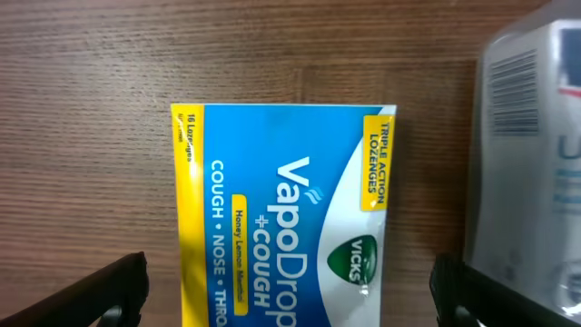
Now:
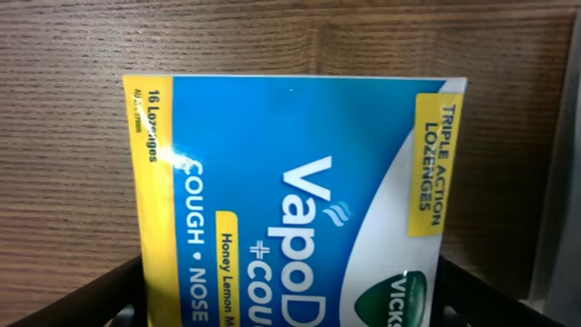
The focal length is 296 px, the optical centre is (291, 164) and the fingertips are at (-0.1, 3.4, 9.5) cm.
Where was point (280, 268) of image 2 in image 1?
[275, 234]
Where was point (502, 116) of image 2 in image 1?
[435, 130]
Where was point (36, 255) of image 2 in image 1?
[87, 239]
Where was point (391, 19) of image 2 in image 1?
[354, 62]
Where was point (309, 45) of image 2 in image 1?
[295, 80]
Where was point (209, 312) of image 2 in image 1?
[225, 268]
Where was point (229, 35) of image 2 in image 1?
[238, 73]
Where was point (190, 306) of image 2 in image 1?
[212, 263]
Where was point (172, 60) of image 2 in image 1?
[196, 91]
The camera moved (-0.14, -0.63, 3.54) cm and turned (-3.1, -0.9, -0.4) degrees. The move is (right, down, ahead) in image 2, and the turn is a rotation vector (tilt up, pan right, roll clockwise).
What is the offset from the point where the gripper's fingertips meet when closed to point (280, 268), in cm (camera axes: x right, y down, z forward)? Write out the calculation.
In image 1: (275, 234)
Lens distortion: small
With the camera's turn undone = (275, 234) rotated by (3.1, 0.9, 0.4) degrees = (279, 217)
Parallax in y = 217 - 268 = -51 px
Pixels from centre = 217 - 164 = 53 px
Depth = (focal length × move down - pixels from centre × move ahead) / parallax = (296 × (-0.63) - 53 × 3.54) / (-51) = (-186.48 - 187.62) / (-51) = -374.1 / (-51) = 7.3 cm
Right of the camera = (x - centre x) × depth / focal length = (280 - 291) × 7.3 / 296 = -0.3 cm
Down from the camera = (y - centre y) × depth / focal length = (268 - 164) × 7.3 / 296 = 2.6 cm
From the fingertips = (right, down, depth) - fingertips = (-0.3, 2.6, 7.3) - (-0.1, 3.4, 9.5) = (-0.2, -0.8, -2.2) cm
Between the fingers? maybe
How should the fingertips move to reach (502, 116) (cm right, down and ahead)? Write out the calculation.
In image 1: (435, 130)
Lens distortion: small
With the camera's turn undone = (435, 130) rotated by (3.1, 0.9, 0.4) degrees = (442, 114)
Parallax in x = 442 - 502 = -60 px
Pixels from centre = 442 - 291 = 151 px
Depth = (focal length × move right - pixels from centre × move ahead) / parallax = (296 × (-0.14) - 151 × 3.54) / (-60) = (-41.44 - 534.54) / (-60) = -575.98 / (-60) = 9.6 cm
Right of the camera ≈ 7.0 cm
Down from the camera ≈ -1.6 cm
From the fingertips = (right, down, depth) - fingertips = (7.0, -1.6, 9.6) - (-0.1, 3.4, 9.5) = (7.1, -5.0, 0.1) cm
Between the fingers? no
